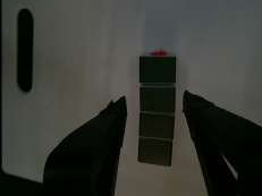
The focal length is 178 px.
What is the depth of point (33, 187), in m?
0.256
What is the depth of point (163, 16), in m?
0.207
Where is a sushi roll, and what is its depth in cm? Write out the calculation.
Position in the image: (157, 123)
Endpoints: (140, 125), (173, 127)
Size in the image = √((173 - 140)² + (127 - 125)²) = 33 px
Actual size ≈ 3.4 cm
Depth = focal length × actual size / size in the image = 178 × 3.4 / 33 = 18.3 cm
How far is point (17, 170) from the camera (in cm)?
25.6
